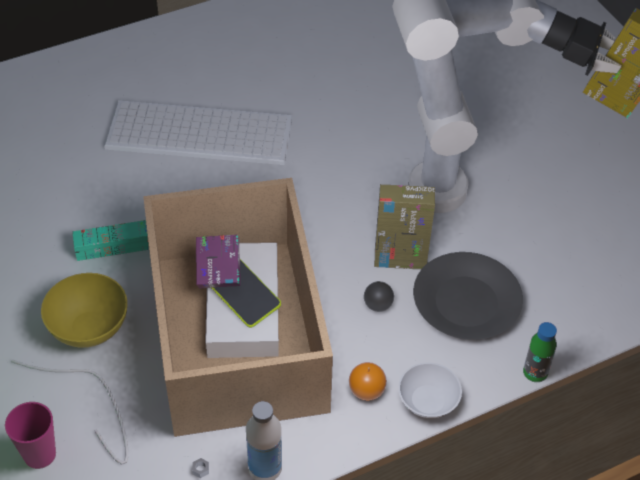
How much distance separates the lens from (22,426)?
1.855 meters

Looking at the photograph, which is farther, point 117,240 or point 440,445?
point 440,445

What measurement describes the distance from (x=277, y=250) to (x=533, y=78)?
28.01 inches

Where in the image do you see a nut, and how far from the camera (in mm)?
(200,463), 1872 mm

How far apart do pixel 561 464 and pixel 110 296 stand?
3.915 ft

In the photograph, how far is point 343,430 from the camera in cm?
192.3

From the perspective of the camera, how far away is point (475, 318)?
2.066 metres

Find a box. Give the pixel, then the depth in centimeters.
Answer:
(111, 240), 211.8 centimeters

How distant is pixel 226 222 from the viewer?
2.090 m

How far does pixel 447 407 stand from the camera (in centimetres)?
194.0

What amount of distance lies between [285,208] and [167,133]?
1.219ft

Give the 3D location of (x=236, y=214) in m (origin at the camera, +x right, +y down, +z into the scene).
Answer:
(-0.148, -0.045, 2.079)

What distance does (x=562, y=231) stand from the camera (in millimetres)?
2202

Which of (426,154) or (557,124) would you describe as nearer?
(426,154)

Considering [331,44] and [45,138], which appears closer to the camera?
[45,138]

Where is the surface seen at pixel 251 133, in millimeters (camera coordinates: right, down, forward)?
(-137, -212, 2333)

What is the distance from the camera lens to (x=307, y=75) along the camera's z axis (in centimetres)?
246.5

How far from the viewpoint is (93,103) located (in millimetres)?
2401

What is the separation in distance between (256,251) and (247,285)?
9.3cm
